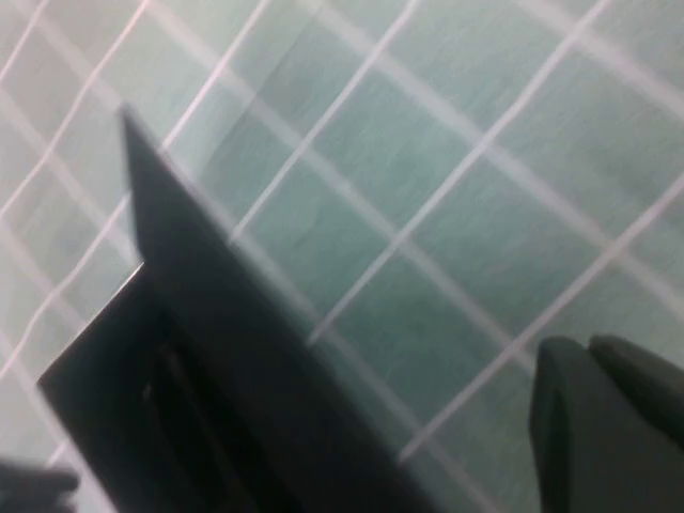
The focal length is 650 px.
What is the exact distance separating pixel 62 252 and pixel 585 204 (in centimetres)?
23.6

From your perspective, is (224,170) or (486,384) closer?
(486,384)

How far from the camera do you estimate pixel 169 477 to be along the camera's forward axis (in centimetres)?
22.5

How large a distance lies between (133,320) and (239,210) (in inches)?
2.48

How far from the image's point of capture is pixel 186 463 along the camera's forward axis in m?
0.22

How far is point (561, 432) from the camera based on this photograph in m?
0.10

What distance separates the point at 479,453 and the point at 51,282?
216 mm

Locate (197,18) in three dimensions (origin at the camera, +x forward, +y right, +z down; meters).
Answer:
(0.287, -0.063, -0.111)

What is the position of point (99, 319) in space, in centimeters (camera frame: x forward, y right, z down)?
(24.5, -9.0, 1.8)

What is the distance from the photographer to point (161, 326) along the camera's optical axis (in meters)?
0.23

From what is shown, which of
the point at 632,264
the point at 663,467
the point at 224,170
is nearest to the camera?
the point at 663,467

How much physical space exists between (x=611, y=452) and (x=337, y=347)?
16.7 centimetres

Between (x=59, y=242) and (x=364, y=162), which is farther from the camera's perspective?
(x=59, y=242)

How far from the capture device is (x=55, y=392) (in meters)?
0.25

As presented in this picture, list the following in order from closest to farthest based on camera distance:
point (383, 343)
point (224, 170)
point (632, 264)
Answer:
point (632, 264), point (383, 343), point (224, 170)

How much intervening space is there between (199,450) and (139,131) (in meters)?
0.15

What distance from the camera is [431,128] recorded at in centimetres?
23.4

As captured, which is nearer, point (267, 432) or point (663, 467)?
point (663, 467)

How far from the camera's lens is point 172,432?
0.23 metres

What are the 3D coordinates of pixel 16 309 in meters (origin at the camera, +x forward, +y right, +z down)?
(0.324, -0.160, 0.019)

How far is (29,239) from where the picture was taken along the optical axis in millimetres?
324

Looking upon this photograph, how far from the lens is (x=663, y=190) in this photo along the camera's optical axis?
19.9 cm

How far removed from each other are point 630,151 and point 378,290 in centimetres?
9.4
